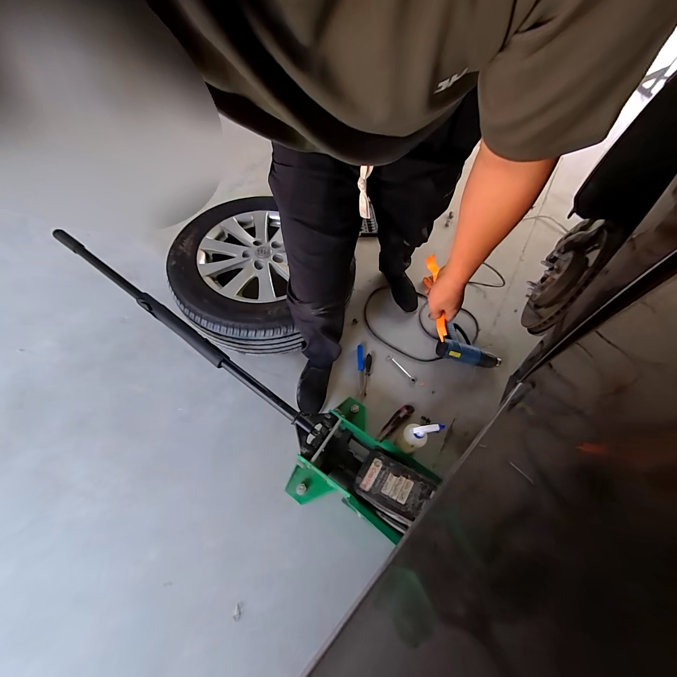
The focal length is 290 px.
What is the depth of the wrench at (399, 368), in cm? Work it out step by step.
Edge pixels: (387, 356), (415, 382)
Actual span across the line of sight ≈ 15.0 cm
Span in pixels = sqrt((415 - 387)^2 + (382 - 356)^2) = 38 px
Distance = focal length * actual span / span in pixels = 290 * 15.0 / 38 = 114.5 cm
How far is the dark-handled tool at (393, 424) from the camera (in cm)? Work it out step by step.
Edge pixels: (411, 405), (378, 440)
Actual span across the line of sight ≈ 16.9 cm
Span in pixels = sqrt((411 - 378)^2 + (440 - 405)^2) = 48 px
Distance = focal length * actual span / span in pixels = 290 * 16.9 / 48 = 102.1 cm
